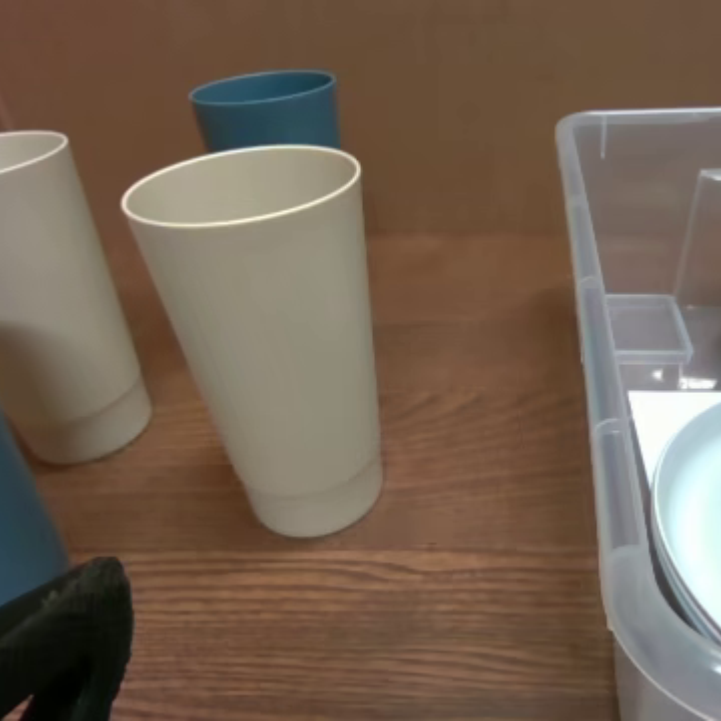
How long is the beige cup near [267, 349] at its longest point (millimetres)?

177 millimetres

